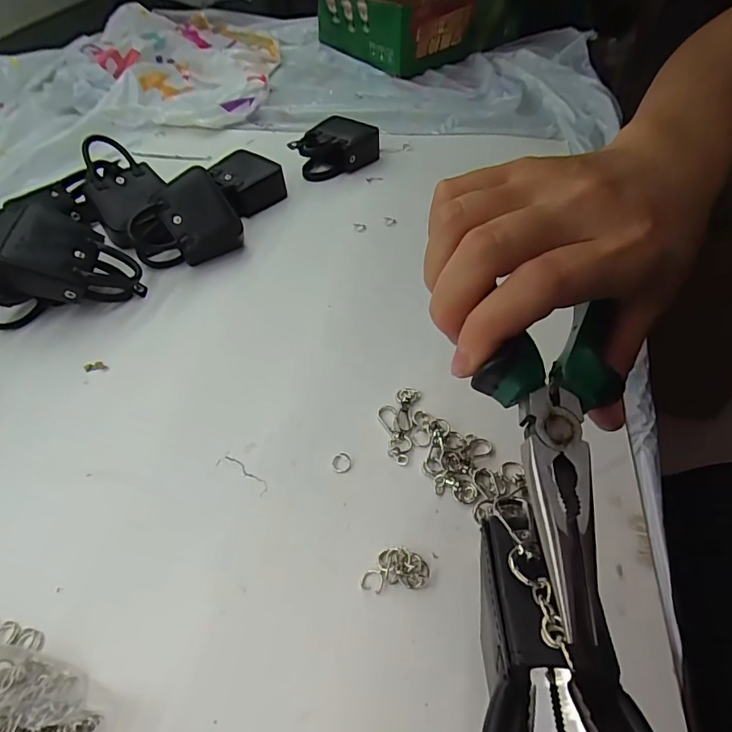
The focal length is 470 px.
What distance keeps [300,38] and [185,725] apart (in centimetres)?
99.5

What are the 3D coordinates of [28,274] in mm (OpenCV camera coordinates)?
(-261, -71, 363)

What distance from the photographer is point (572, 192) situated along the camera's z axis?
0.167m

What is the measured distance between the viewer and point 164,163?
0.614 m

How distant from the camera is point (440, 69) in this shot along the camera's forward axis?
76.1 cm

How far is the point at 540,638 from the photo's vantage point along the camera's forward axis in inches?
5.20

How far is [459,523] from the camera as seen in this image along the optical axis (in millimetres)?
280

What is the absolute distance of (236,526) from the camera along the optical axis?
11.35 inches

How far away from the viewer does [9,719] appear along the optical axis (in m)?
0.217

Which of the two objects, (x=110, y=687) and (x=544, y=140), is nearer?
(x=110, y=687)

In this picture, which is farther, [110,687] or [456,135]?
[456,135]

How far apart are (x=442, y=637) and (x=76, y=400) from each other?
313 millimetres

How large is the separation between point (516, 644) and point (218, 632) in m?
0.182

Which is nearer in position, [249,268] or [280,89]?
[249,268]

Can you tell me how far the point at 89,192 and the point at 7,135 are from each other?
0.330 m

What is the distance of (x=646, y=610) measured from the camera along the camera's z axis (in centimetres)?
24.5

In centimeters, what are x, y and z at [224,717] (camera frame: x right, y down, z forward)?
(-6.8, 16.9, 22.5)

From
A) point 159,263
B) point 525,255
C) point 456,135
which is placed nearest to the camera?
point 525,255

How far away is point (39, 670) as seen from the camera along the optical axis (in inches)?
9.19

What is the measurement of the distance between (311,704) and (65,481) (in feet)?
0.704

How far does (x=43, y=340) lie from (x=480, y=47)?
0.824 meters

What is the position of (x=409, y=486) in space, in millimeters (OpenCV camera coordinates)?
(28, 77, 300)

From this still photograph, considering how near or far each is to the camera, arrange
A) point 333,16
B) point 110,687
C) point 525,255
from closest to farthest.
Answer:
point 525,255
point 110,687
point 333,16
